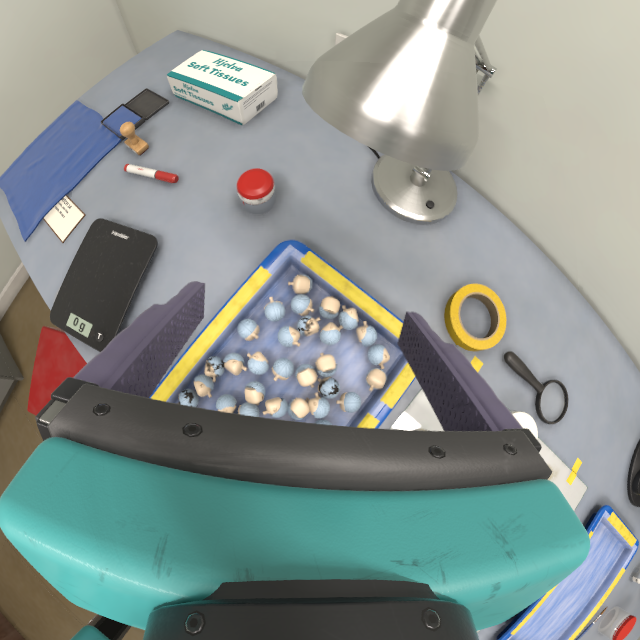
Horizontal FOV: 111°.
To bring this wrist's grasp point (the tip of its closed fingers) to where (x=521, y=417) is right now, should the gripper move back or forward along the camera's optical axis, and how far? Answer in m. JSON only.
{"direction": "forward", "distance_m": 0.222}

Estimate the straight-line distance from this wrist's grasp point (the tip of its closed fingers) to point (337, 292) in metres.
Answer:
0.29

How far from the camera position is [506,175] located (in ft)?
1.67

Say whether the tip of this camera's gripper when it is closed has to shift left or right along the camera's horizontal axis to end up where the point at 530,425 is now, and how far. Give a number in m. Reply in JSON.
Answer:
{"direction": "right", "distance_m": 0.340}

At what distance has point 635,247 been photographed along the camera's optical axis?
37.9 centimetres

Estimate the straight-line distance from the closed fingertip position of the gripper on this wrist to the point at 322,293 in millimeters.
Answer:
312

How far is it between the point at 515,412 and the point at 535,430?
0.177 feet

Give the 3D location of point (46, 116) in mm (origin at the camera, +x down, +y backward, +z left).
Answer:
(-813, -813, 1093)

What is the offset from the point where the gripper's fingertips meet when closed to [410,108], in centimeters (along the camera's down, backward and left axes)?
(-11.5, 5.3, -6.1)

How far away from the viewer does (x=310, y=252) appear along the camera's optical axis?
1.628 ft

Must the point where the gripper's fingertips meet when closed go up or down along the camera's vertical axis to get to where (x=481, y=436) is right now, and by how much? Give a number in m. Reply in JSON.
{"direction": "down", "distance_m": 0.036}

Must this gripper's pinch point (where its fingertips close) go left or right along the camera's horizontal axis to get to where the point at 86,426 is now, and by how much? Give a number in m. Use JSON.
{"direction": "left", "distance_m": 0.043}

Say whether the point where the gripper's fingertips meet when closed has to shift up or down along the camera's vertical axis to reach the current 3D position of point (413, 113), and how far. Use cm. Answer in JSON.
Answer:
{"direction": "up", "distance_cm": 11.3}

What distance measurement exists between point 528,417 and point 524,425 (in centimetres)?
1.4

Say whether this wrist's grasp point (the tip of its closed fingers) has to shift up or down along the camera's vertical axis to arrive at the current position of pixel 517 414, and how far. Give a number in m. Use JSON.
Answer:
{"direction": "down", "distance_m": 0.149}

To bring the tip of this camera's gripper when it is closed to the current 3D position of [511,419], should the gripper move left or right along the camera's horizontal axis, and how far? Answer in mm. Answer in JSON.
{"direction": "right", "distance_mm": 83}

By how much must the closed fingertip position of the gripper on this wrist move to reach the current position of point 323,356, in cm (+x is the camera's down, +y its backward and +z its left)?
(5.6, -26.4, -1.5)

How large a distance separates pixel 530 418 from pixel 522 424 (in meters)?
0.02

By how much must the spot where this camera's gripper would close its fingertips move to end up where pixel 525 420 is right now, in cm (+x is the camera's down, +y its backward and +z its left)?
(16.0, -22.1, -33.0)

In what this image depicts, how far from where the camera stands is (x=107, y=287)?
48.5 centimetres
